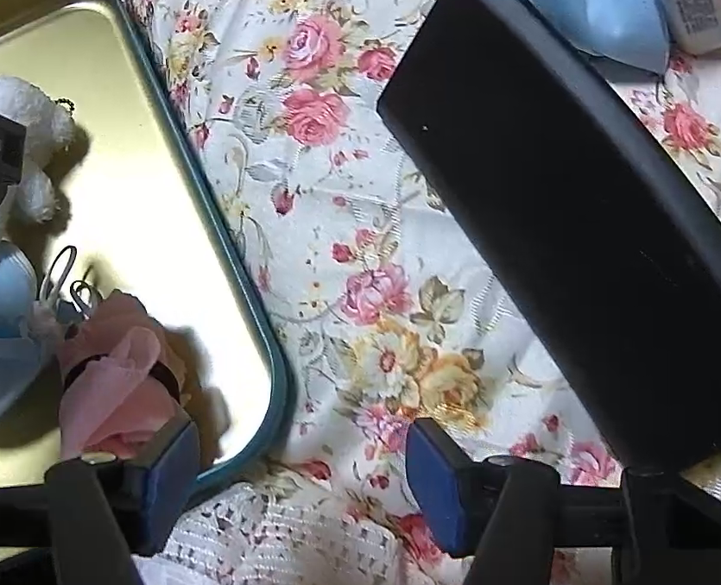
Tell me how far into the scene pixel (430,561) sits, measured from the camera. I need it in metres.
0.214 m
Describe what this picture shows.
A gripper with two dark jaws is held over a floral cloth, with a tray of small soft items on the left and a long black box-like object on the right.
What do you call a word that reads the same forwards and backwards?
It is called a palindrome.
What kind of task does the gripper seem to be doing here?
Picking up or sorting small items
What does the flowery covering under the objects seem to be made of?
Fabric
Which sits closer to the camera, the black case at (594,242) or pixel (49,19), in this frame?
The black case at (594,242)
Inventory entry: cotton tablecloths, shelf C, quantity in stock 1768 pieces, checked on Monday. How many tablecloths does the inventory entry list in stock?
1768 pieces
